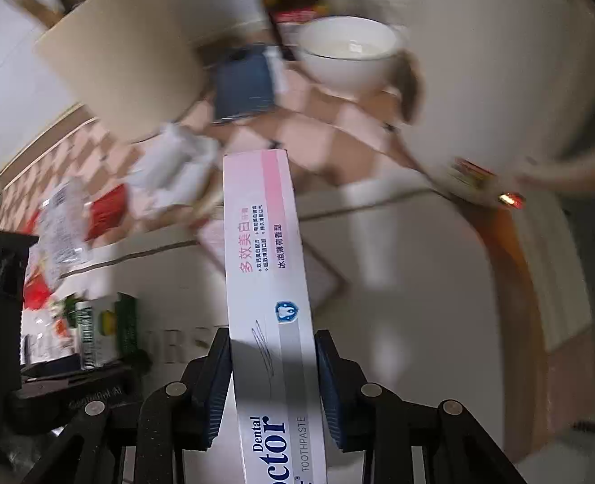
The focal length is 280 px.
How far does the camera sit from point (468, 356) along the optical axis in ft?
0.527

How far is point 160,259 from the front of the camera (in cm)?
23.1

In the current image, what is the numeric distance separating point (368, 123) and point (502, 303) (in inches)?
7.69

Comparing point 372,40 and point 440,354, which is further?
point 372,40

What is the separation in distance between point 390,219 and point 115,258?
264mm

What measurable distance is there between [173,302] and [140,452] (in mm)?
184

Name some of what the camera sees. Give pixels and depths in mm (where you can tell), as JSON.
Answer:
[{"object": "mat", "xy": [401, 284], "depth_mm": 190}, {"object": "dark phone", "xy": [244, 87], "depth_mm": 294}, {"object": "white bowl", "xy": [347, 55], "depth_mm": 238}, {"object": "cream utensil holder", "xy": [127, 55], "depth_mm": 194}, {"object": "large pale kettle", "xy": [513, 73]}]

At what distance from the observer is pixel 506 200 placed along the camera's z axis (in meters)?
0.177

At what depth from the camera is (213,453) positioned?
161 mm

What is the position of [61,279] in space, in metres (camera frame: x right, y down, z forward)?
(-0.286, 0.038, 0.245)

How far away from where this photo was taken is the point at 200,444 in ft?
0.188

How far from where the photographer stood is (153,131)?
290 mm

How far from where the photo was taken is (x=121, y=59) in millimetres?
193

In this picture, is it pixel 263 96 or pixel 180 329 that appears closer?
pixel 180 329

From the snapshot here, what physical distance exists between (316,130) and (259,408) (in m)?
0.237

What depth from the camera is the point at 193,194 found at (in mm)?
249

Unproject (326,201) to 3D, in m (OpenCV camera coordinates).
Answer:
(0.023, -0.033, 0.223)

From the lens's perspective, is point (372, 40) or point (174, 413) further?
point (372, 40)
